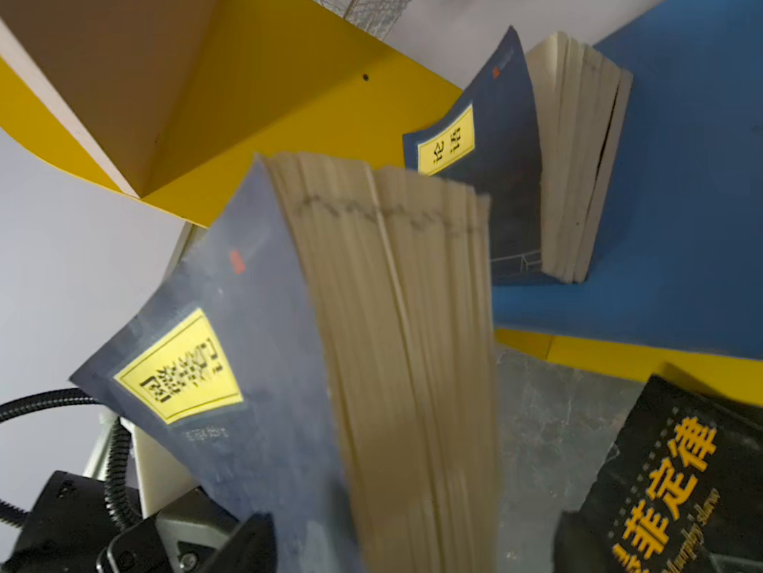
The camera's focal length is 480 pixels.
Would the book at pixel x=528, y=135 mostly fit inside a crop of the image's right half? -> yes
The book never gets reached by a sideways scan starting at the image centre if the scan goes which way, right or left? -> left
